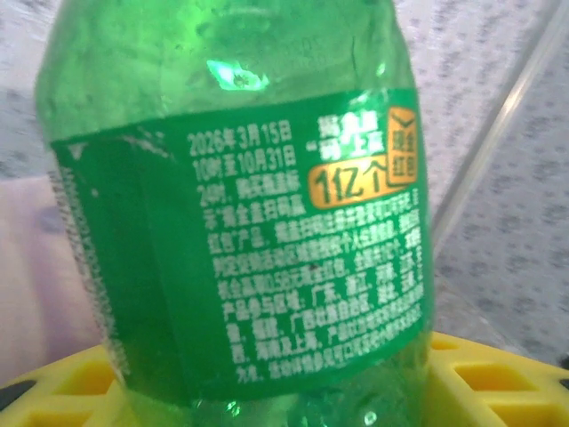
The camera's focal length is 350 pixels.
the green-and-white label depth: 2 inches
the green bottle observed depth: 2 inches
